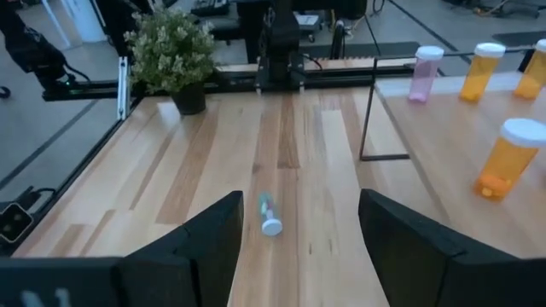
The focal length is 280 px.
Judging sizes from this photo as if everything were the same distance away, would you overestimate or underestimate the size of the pink bottle at (429, 54) relative to the white cap at (522, 130)? underestimate
In the camera's view, shifting the gripper which way, right or left, would narrow the sideways gap to the white cap at (522, 130)? right
Using the usual image convention with the origin at the top-left corner, which has a smaller row index: the white cap at (522, 130) or the pink bottle at (429, 54)? the pink bottle
